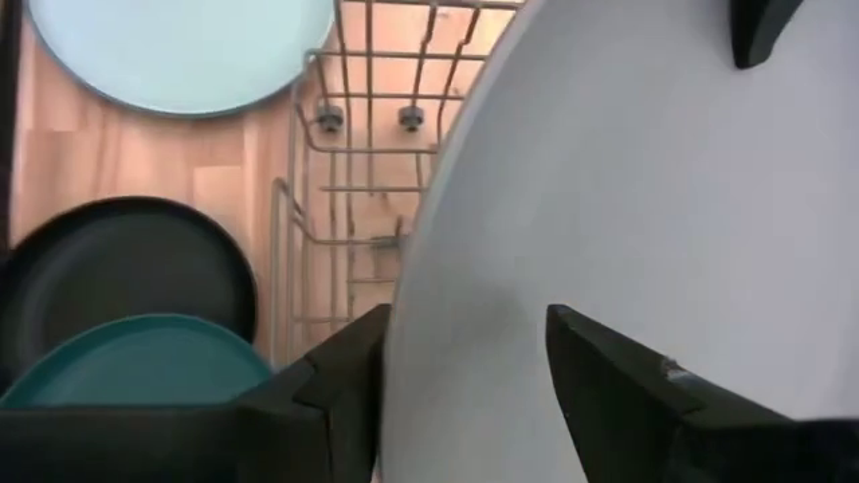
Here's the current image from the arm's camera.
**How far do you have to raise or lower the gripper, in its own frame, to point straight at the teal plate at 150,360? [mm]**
down by 136 mm

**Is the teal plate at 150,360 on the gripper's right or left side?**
left

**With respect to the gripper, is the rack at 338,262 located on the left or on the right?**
left

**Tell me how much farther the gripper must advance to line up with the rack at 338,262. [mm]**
roughly 275 mm

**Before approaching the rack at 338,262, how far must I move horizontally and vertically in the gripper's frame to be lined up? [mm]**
left by 97 mm, then down by 103 mm

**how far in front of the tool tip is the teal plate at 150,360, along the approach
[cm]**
roughly 17.0 cm

